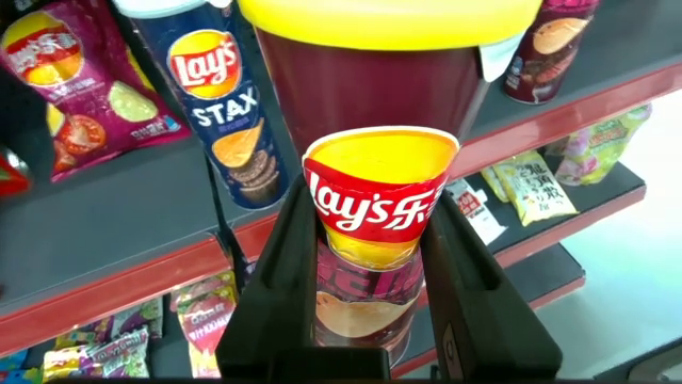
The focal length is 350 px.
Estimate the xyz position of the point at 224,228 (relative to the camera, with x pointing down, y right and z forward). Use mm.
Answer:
(31, -120, 357)

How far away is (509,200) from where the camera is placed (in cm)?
81.6

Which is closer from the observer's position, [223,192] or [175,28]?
[175,28]

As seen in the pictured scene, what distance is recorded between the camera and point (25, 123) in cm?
48.5

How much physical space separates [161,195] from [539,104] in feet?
1.451

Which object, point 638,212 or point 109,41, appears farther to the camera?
point 638,212

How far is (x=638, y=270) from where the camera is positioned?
1230mm

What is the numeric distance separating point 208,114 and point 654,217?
1.691 m

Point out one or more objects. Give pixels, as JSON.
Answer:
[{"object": "yellow lid", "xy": [389, 26]}]

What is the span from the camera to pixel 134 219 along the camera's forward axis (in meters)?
0.367

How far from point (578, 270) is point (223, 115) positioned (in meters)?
1.238

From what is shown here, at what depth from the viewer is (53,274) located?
336 mm

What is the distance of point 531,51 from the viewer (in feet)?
1.248

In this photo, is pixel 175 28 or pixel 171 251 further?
pixel 171 251

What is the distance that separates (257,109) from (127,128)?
0.222 m

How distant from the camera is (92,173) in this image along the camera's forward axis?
1.398 feet

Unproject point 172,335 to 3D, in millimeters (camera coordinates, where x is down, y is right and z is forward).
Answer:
(275, -342, 701)

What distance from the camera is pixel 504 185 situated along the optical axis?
82.7 cm
